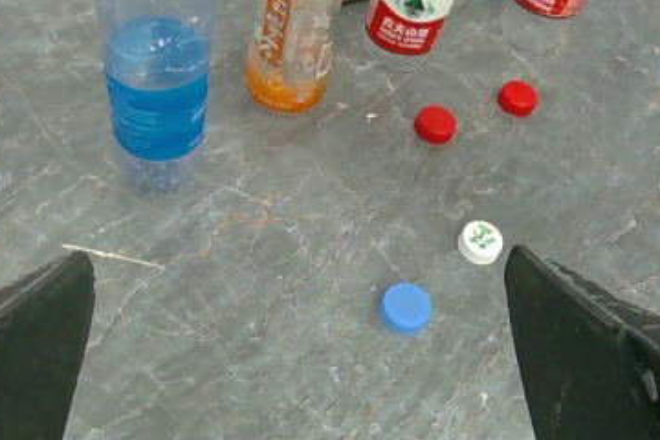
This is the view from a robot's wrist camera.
Input: I'd like the distance from the camera to the white cap at 483,244. (Unit: cm) Roughly is fine. Spell it out.
Output: fifty centimetres
Input: Measure the gap from the fingertips to the blue cap at 404,312. (Unit: cm) Roughly is fine. Spell it out.
Output: thirty-three centimetres
Input: Suppose you drive the end effector forward by 12 centimetres. Would you still come up short of the orange bottle?
Output: yes
Input: how much do we shift the wrist sideways to center the fingers on the orange bottle
(Unit: cm) Roughly is fine. Spell it out.
Output: one centimetre to the left
